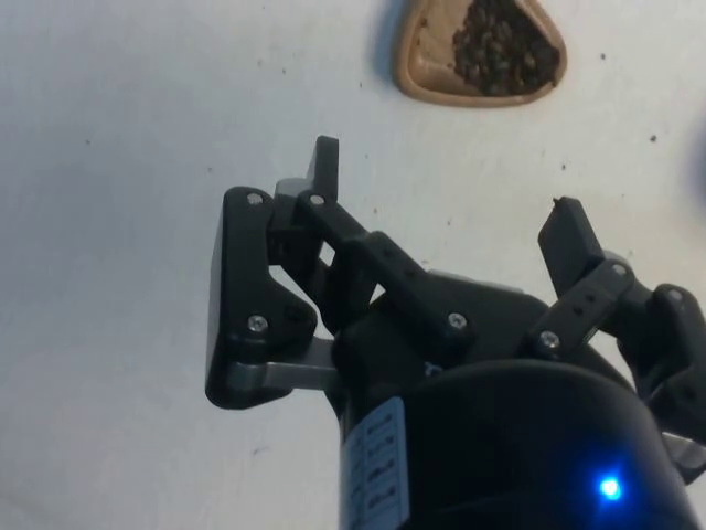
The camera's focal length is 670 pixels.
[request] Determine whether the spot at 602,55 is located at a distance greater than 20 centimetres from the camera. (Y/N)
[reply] Y
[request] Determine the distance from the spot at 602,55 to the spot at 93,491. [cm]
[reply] 50.4
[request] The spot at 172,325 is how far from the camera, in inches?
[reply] 18.5
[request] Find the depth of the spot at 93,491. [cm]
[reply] 56.5
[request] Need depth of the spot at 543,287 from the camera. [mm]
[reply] 467
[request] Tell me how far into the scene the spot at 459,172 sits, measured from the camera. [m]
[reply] 0.415
